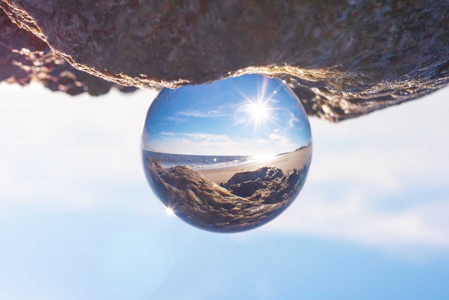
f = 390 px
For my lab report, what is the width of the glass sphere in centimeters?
7.9 cm
